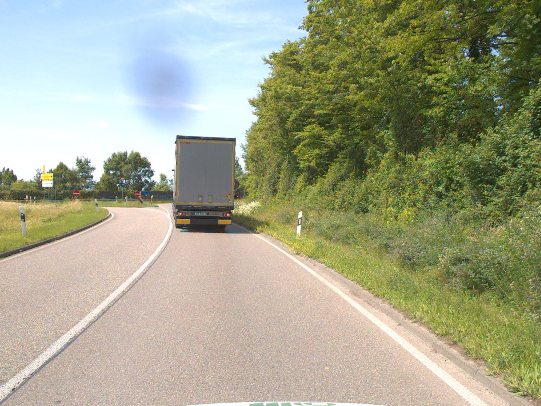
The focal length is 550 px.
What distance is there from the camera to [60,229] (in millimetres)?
20513

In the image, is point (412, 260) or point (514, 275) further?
point (412, 260)

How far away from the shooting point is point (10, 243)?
15382 mm

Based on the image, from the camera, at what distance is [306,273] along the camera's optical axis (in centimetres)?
1152

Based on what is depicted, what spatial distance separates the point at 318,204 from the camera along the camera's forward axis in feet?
95.1

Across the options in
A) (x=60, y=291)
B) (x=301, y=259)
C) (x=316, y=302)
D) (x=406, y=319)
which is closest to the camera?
(x=406, y=319)

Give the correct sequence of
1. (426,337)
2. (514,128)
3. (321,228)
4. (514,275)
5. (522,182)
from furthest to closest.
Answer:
1. (321,228)
2. (514,128)
3. (522,182)
4. (514,275)
5. (426,337)

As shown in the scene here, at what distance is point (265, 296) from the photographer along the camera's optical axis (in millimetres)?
8681

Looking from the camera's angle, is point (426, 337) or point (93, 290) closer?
point (426, 337)

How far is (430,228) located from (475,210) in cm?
112

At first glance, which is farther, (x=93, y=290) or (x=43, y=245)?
(x=43, y=245)

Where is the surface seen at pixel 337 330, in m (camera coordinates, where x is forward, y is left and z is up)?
(6.42, -0.79, -1.42)

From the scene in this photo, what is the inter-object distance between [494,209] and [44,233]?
1439 cm

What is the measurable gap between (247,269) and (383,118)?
13.7 meters

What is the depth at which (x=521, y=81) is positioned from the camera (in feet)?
52.6

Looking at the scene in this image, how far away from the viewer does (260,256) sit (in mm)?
14849

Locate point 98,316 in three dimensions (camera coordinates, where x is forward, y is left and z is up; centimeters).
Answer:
(698, 221, -139)

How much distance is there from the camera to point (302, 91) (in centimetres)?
3420

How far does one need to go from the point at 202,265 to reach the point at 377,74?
1037cm

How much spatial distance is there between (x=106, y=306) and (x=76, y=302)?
0.69 meters

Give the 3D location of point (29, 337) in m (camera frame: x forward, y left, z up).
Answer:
(5.94, 2.63, -1.40)

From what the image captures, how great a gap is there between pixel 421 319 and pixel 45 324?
4.53 metres

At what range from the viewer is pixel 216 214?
917 inches
